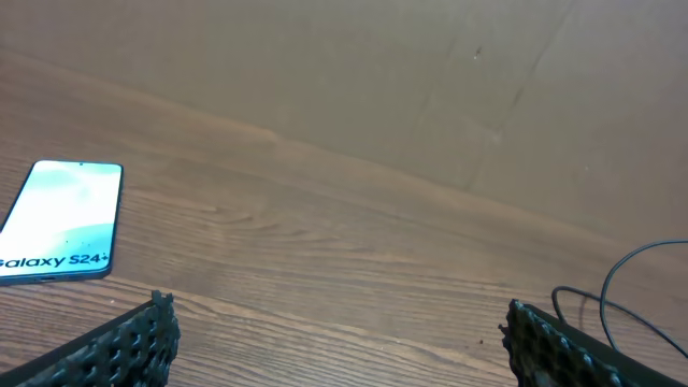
The lateral offset of the small rectangular smartphone from the gripper fingertips is 24 centimeters left.
The approach depth from the fingertips to the small rectangular smartphone is about 18 centimeters.
